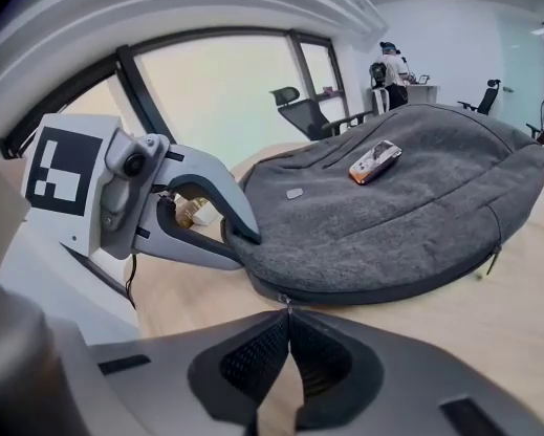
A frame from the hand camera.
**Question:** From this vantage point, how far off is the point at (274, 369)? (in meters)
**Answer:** 0.074 m, roughly.

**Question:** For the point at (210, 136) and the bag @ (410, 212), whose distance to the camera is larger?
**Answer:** I think the point at (210, 136).

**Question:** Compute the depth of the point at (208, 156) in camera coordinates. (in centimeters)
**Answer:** Somewhere near 12.5 cm.

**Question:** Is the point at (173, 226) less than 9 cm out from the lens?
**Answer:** No.

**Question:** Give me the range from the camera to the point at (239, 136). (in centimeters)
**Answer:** Looks like 119.5 cm.

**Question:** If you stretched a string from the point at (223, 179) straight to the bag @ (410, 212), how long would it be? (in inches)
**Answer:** The distance is about 6.7 in.

